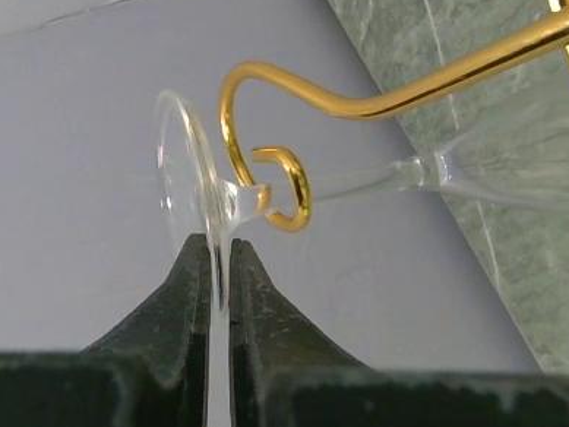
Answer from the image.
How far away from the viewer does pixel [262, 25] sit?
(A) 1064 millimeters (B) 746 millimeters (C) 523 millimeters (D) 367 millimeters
(C)
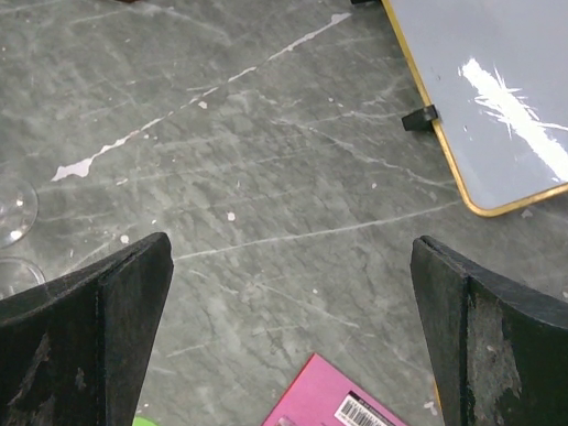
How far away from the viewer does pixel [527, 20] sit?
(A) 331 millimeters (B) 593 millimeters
(A)
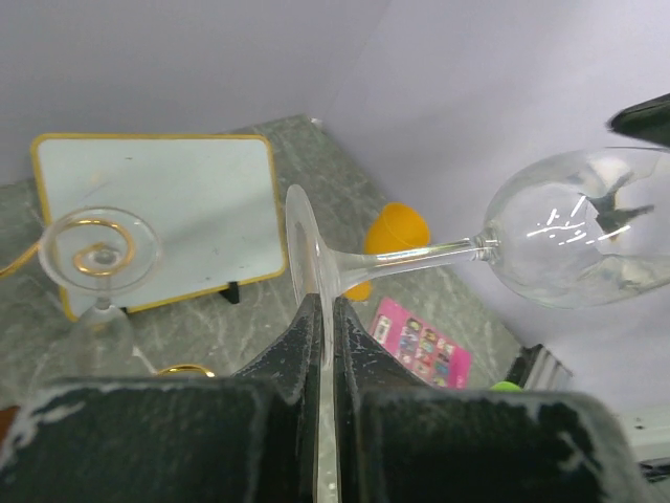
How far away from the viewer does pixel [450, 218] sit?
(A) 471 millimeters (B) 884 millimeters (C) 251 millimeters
(B)
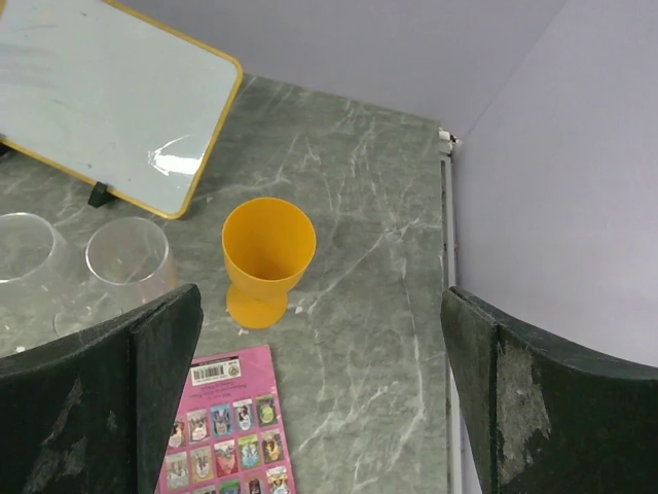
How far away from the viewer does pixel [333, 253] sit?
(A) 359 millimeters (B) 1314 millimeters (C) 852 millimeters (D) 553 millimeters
(D)
